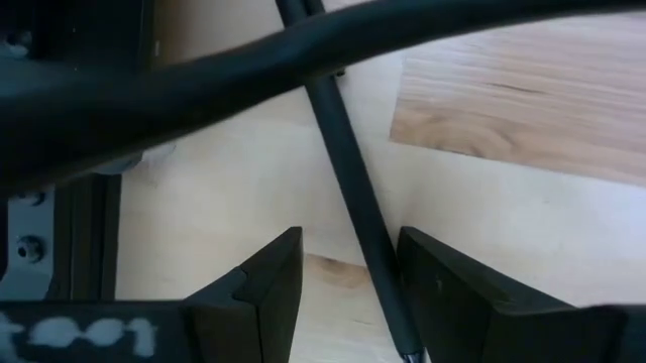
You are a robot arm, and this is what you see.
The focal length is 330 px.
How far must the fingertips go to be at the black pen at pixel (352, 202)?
Something like 0.014 m.

